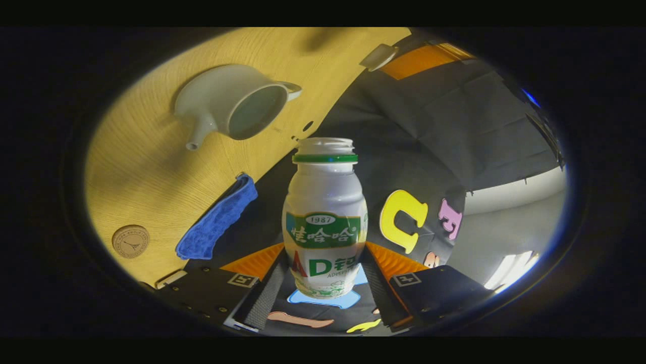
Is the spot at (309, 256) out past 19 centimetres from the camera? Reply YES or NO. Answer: NO
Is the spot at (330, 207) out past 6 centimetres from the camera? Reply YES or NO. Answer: YES
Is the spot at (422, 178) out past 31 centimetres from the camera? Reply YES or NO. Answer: YES
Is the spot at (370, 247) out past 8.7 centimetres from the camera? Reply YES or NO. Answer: YES
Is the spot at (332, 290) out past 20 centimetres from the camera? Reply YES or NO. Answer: NO
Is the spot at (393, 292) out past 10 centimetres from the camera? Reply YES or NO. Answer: NO
